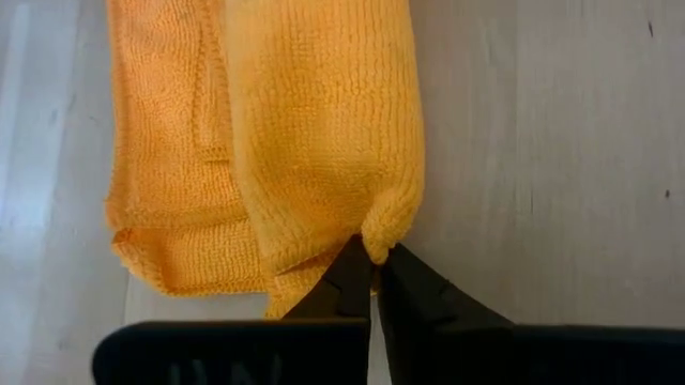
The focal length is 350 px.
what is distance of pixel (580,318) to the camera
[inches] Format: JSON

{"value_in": 3.3}

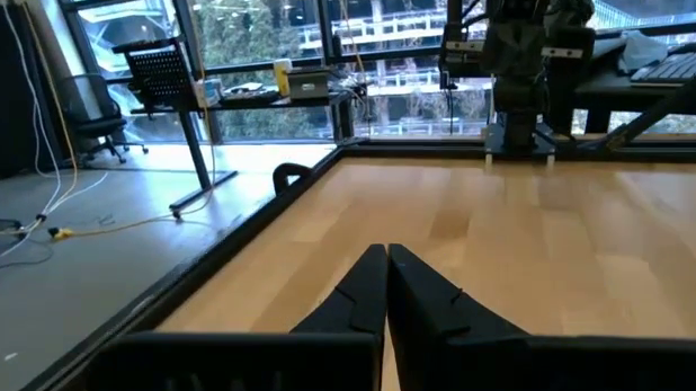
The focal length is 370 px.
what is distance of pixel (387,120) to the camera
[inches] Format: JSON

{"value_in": 133.8}

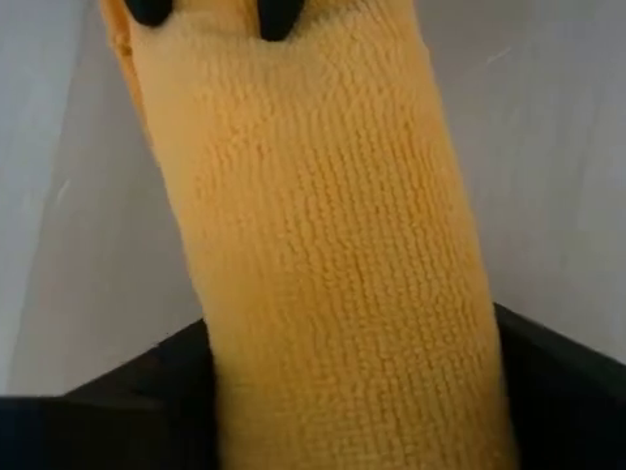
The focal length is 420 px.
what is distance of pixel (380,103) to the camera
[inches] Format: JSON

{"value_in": 2.7}

